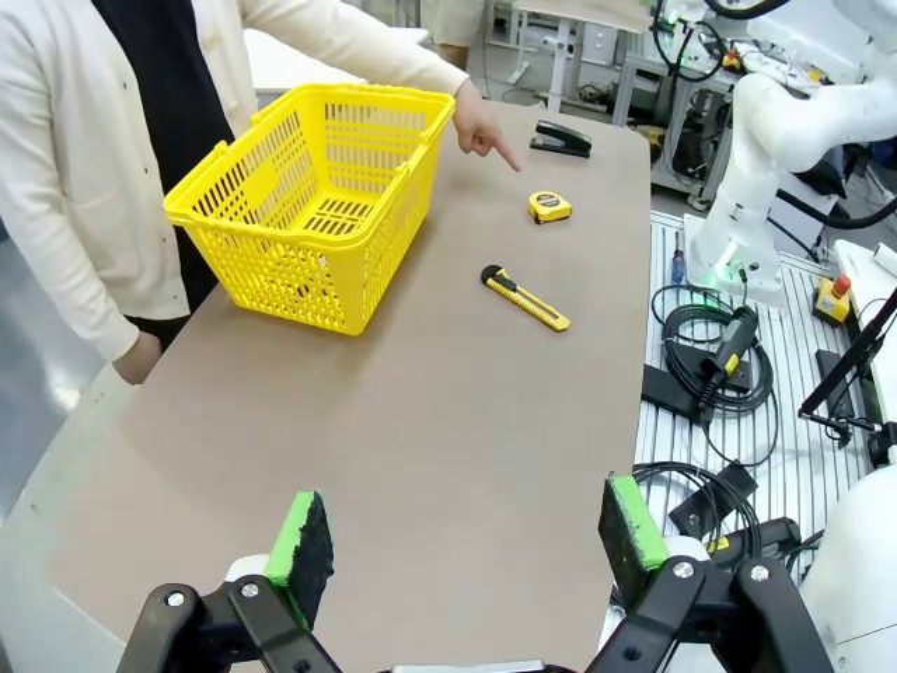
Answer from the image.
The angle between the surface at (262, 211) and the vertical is 6 deg.
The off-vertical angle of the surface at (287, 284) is 9 deg.
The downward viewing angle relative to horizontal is 50 deg.
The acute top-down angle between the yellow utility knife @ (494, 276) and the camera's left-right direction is 47 deg.
